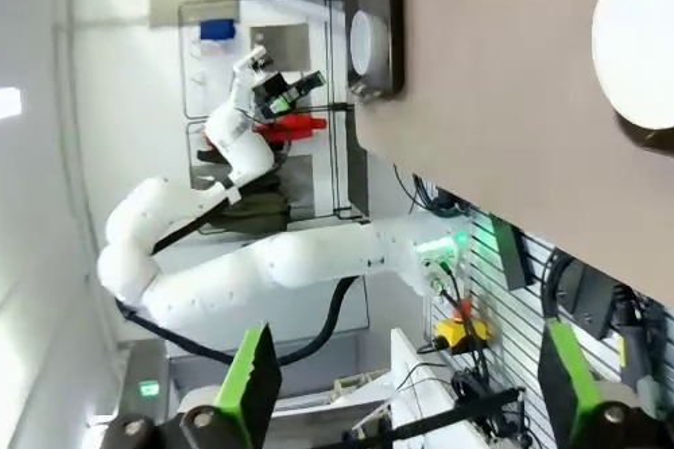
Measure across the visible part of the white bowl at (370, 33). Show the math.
Physical size ≈ 10.4 cm
Edges: (369, 14), (369, 73)
Apparent size = 73 − 14 = 59 px
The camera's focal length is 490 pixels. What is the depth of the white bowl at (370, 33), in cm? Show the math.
Distance = focal length × physical size / apparent size = 490 × 10.4 / 59 = 86.4 cm
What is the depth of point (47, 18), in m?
3.085
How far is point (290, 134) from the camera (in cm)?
378.9
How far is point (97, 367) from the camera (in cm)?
356.5
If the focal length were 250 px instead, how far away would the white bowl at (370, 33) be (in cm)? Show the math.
Distance = focal length × physical size / apparent size = 250 × 10.4 / 59 = 44.1 cm
